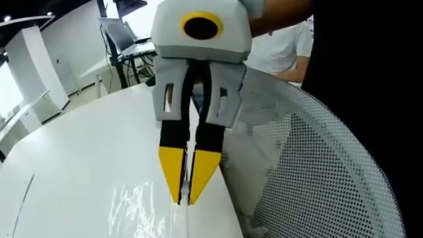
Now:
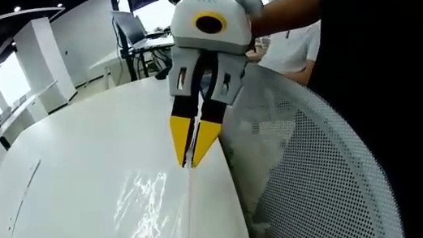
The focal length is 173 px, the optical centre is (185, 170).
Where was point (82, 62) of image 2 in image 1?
[73, 70]
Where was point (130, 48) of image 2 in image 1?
[119, 55]
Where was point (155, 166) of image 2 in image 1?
[148, 175]
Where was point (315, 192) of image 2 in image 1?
[313, 194]
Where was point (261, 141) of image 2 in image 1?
[255, 144]
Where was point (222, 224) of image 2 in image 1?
[219, 232]
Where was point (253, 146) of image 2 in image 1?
[247, 149]
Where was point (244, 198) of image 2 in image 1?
[241, 203]
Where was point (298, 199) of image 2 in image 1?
[295, 202]
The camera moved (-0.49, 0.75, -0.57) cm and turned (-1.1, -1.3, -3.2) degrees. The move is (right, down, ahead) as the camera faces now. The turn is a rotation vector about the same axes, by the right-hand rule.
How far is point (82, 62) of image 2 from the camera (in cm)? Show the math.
Same point in image 1: (73, 70)
Lens distortion: too large to triangulate
Estimated depth ≈ 331.5 cm
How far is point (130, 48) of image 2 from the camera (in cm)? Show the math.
Same point in image 1: (119, 55)
Lens distortion: too large to triangulate
Estimated depth ≈ 66.2 cm
